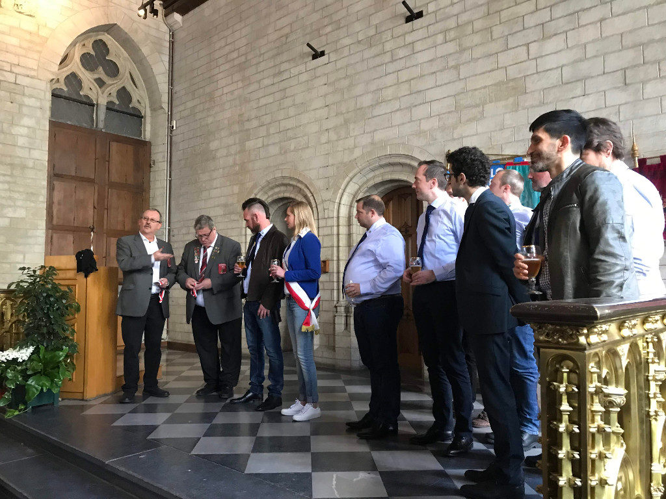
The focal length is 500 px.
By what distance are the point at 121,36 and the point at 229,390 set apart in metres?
6.79

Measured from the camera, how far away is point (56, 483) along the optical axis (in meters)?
2.66

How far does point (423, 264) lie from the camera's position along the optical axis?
9.82 ft

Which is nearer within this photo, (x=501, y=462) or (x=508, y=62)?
(x=501, y=462)

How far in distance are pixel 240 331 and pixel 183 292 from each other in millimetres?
3833

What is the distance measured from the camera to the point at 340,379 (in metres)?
5.18

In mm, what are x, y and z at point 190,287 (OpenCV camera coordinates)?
(-1203, 322, 4199)

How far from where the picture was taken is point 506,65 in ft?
15.7

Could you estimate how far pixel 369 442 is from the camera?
2.97m

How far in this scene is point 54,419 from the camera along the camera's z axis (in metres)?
3.52

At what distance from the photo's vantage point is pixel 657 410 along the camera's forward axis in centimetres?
152

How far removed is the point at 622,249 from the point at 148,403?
365 centimetres

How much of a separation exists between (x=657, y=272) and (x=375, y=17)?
4.77m

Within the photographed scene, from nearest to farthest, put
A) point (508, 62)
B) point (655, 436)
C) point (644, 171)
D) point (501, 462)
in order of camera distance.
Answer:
point (655, 436) → point (501, 462) → point (644, 171) → point (508, 62)

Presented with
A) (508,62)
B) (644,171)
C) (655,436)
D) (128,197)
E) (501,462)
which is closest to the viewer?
(655,436)

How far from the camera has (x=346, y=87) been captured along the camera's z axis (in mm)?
6066

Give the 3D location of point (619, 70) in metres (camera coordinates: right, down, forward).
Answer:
(2.39, -1.49, 4.13)

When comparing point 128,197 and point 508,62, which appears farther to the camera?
point 128,197

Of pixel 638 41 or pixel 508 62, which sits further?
pixel 508 62

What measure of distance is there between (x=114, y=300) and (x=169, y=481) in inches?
97.8

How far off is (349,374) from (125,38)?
6.73 meters

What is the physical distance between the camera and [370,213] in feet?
10.8

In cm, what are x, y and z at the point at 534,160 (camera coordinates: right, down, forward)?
(76, -34, 187)
